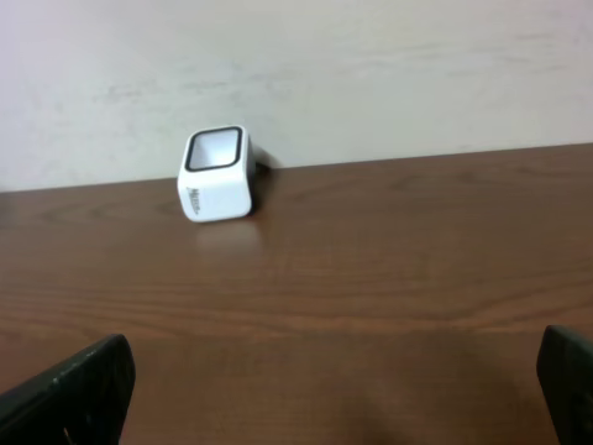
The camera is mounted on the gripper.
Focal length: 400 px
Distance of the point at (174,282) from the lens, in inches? About 16.4 in from the camera.
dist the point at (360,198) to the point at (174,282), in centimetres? Close to 23.2 cm.
